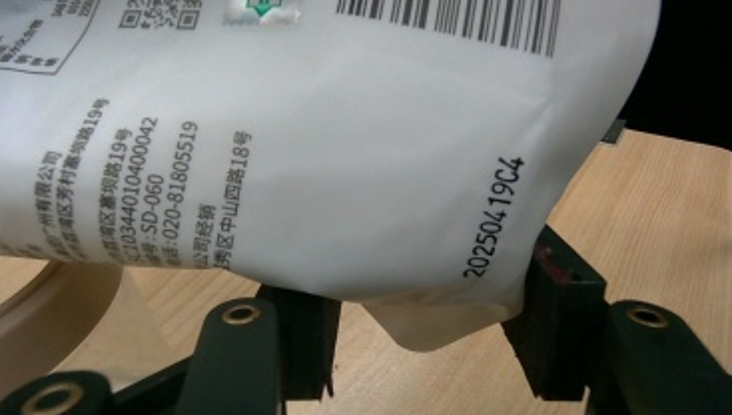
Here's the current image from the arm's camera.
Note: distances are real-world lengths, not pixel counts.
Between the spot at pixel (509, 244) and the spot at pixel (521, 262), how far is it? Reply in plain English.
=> Going straight from the spot at pixel (521, 262) to the spot at pixel (509, 244) covers 0.2in.
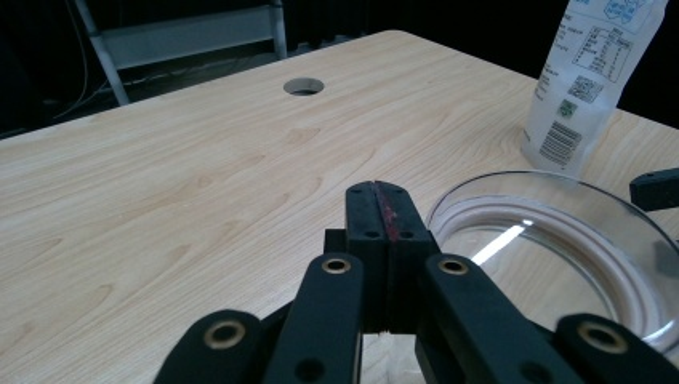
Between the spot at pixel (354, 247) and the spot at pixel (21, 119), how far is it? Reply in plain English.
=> Going straight from the spot at pixel (21, 119) to the spot at pixel (354, 247) covers 58.7in.
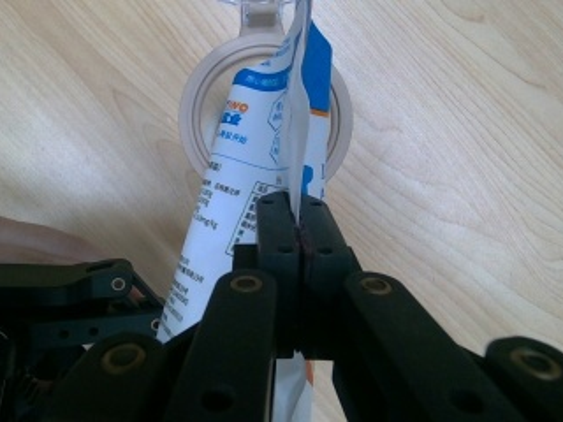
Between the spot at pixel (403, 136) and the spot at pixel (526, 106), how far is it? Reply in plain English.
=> Going straight from the spot at pixel (526, 106) to the spot at pixel (403, 136) covers 3.6in.
